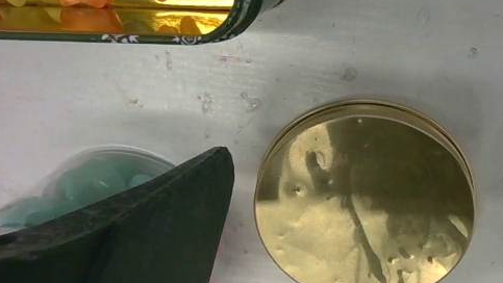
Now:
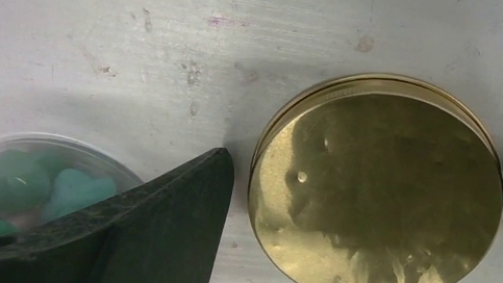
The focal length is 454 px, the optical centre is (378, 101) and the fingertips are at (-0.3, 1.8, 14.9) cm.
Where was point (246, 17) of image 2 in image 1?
[249, 55]
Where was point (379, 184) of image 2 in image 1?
[365, 194]
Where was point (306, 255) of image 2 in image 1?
[306, 258]
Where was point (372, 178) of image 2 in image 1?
[359, 189]
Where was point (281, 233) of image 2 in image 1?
[284, 238]
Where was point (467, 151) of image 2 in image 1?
[442, 165]
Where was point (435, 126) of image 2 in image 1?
[414, 144]
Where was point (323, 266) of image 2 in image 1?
[321, 268]
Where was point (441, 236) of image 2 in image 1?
[423, 241]
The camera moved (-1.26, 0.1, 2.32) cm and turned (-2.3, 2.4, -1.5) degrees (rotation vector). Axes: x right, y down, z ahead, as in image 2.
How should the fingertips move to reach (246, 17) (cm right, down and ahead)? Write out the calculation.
Same point in image 1: (249, 55)
Lens distortion: small
Corrected for the turn = (249, 55) rotated by (2.3, -2.4, 1.5) degrees = (229, 32)
Parallax in x = 229 - 246 = -17 px
Pixels from centre = 229 - 378 = -149 px
Depth = (focal length * move right - pixels from centre * move ahead) / parallax = (454 * (-1.26) - (-149) * 2.32) / (-17) = (-572.04 - (-345.68)) / (-17) = -226.36 / (-17) = 13.3 cm
Right of the camera = (x - centre x) * depth / focal length = (246 - 378) * 13.3 / 454 = -3.9 cm
Down from the camera = (y - centre y) * depth / focal length = (17 - 101) * 13.3 / 454 = -2.5 cm
From the fingertips = (right, down, depth) - fingertips = (-3.9, -2.5, 13.3) - (-0.3, 1.8, 14.9) = (-3.6, -4.3, -1.6) cm
Is that point where the fingertips would close? no
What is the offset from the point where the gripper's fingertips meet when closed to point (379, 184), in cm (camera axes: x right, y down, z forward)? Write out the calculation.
Same point in image 1: (365, 194)
Lens distortion: small
Corrected for the turn = (365, 194) rotated by (2.3, -2.4, 1.5) degrees = (344, 175)
Parallax in x = 344 - 379 = -35 px
Pixels from centre = 344 - 378 = -34 px
Depth = (focal length * move right - pixels from centre * move ahead) / parallax = (454 * (-1.26) - (-34) * 2.32) / (-35) = (-572.04 - (-78.88)) / (-35) = -493.16 / (-35) = 14.1 cm
Right of the camera = (x - centre x) * depth / focal length = (379 - 378) * 14.1 / 454 = 0.0 cm
Down from the camera = (y - centre y) * depth / focal length = (184 - 101) * 14.1 / 454 = 2.6 cm
From the fingertips = (right, down, depth) - fingertips = (0.0, 2.6, 14.1) - (-0.3, 1.8, 14.9) = (0.3, 0.8, -0.8) cm
Is that point where the fingertips would close? yes
